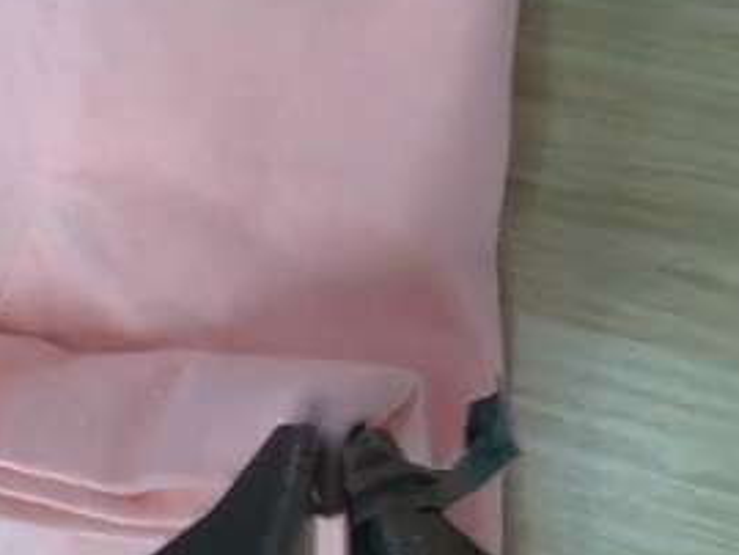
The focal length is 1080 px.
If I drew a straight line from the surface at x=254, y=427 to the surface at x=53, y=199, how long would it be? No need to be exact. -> 60 millimeters
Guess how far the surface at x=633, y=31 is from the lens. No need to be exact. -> 163 millimeters
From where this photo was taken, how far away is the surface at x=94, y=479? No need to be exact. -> 180 millimeters
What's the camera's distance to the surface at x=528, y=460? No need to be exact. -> 192 millimeters
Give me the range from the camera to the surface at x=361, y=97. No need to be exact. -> 169 millimeters
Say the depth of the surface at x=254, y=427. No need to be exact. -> 168 millimeters
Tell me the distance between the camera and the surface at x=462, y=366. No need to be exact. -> 181 millimeters
